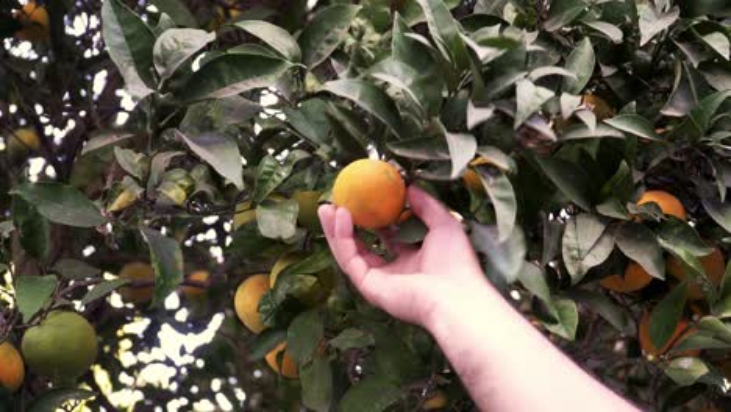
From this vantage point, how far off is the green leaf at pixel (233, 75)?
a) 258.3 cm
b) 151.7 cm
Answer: b) 151.7 cm
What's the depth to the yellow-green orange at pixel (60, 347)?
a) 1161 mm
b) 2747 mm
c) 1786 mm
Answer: c) 1786 mm
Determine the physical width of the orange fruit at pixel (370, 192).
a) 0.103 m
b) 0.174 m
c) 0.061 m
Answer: c) 0.061 m
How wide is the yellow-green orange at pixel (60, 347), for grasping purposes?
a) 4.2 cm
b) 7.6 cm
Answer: b) 7.6 cm
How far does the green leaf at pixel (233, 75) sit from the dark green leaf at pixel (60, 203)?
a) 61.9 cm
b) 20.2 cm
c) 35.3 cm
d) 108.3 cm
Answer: b) 20.2 cm
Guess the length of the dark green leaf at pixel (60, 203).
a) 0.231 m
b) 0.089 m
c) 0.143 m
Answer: b) 0.089 m
